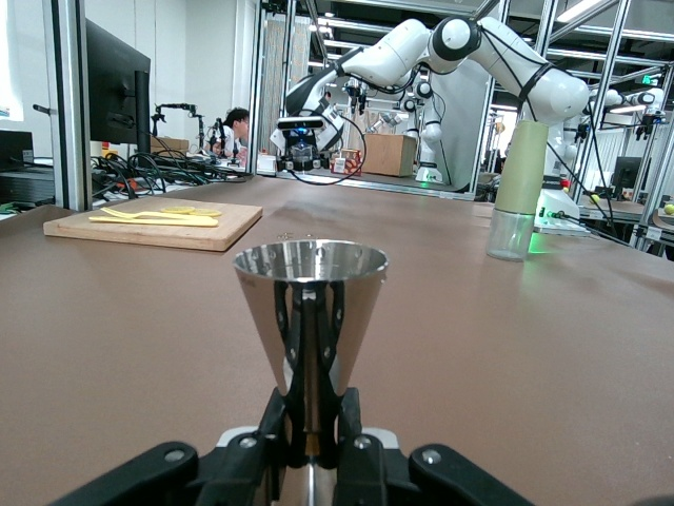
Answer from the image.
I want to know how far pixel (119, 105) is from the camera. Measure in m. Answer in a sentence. The distance from the camera to pixel (119, 105) comes out to 1.261 m.
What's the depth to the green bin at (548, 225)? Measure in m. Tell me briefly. No green bin in view, so I can't say.
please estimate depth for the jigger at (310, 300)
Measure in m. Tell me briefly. The jigger at (310, 300) sits 0.111 m from the camera.
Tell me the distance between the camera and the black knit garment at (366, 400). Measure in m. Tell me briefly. This photo doesn't show any black knit garment.
